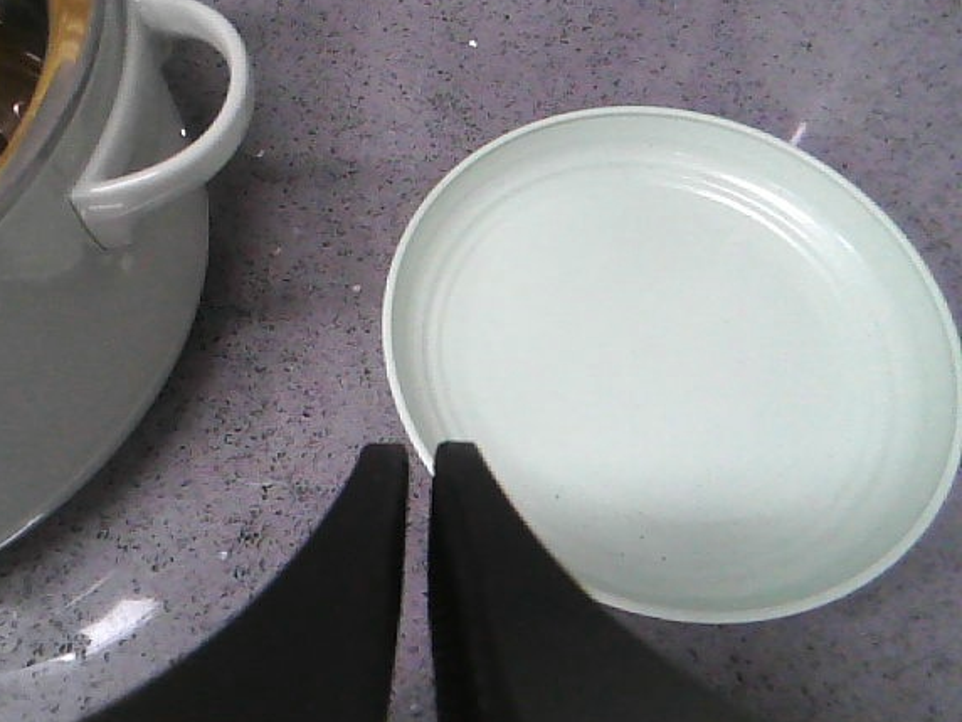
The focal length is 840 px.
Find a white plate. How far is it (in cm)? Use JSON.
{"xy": [690, 347], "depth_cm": 31.3}
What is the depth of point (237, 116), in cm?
21.5
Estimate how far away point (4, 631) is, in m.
0.27
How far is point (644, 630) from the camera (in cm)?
26.6
